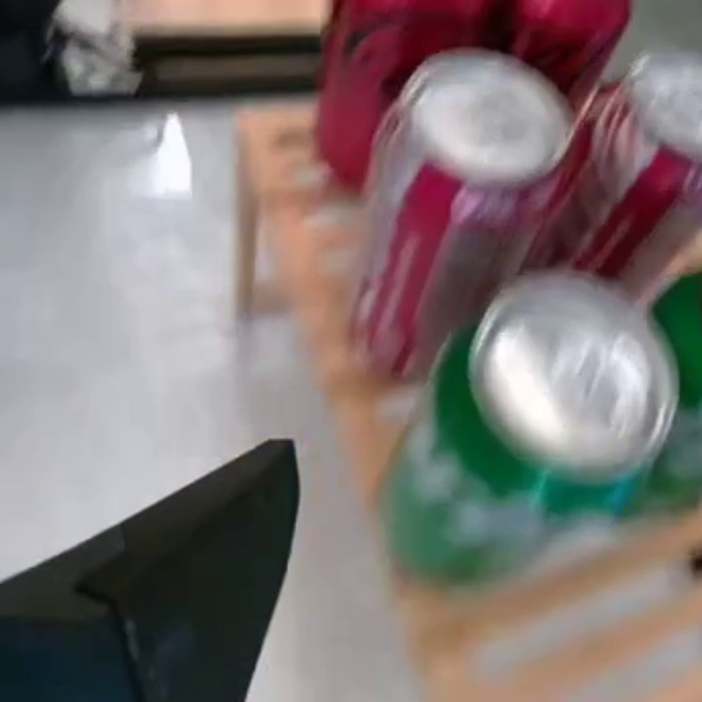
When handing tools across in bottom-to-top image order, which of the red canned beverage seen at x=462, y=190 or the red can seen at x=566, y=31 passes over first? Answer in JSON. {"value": "the red canned beverage"}
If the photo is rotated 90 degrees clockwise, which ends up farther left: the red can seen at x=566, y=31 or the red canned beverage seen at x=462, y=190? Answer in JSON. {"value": "the red canned beverage"}
